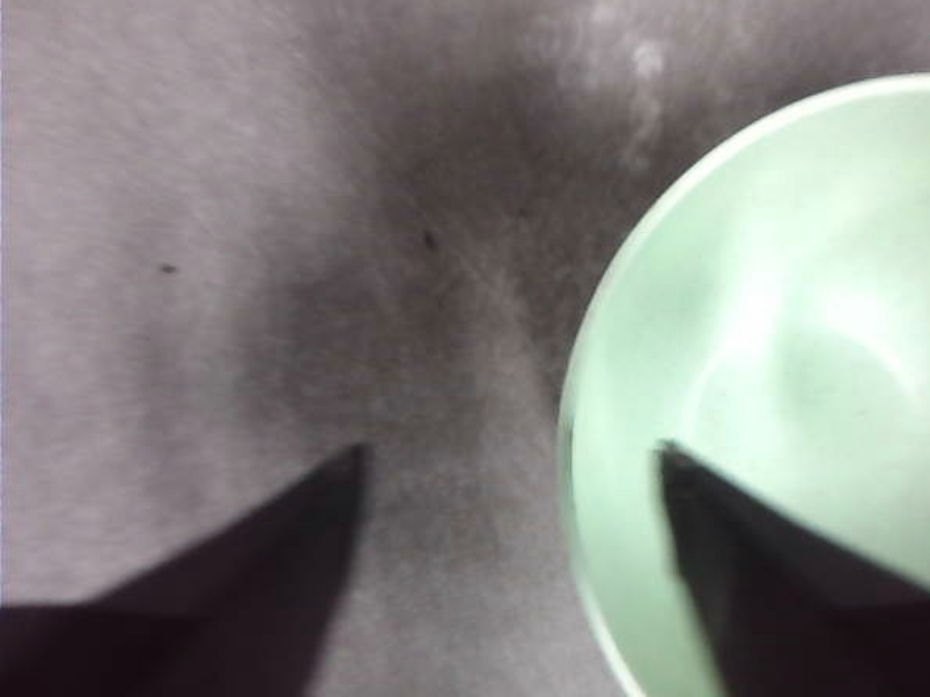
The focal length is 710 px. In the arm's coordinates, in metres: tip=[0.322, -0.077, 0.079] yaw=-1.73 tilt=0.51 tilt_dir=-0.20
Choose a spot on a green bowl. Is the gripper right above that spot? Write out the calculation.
Green bowl: at (799, 353)
Where the gripper would land: (507, 454)
Error right in the image ≈ 0.084 m
Error up in the image ≈ 0.029 m
Image right, in the arm's axes = (cos(yaw), sin(yaw)) = (cos(-1.73), sin(-1.73)) = (-0.159, -0.987)
Image up, in the arm's axes = (-sin(yaw), cos(yaw)) = (0.987, -0.159)
Move = error right × image right + error up × image up = 0.084 × (-0.159, -0.987) + 0.029 × (0.987, -0.159) = (0.015, -0.088) m
Goal = tip + move = (0.322, -0.077) + (0.015, -0.088) = (0.337, -0.165) m
Length of the move = √(0.015² + (-0.088)²) = 0.089 m
Lined up (within 0.02 m)? 0.089 ≥ 0.02, so no
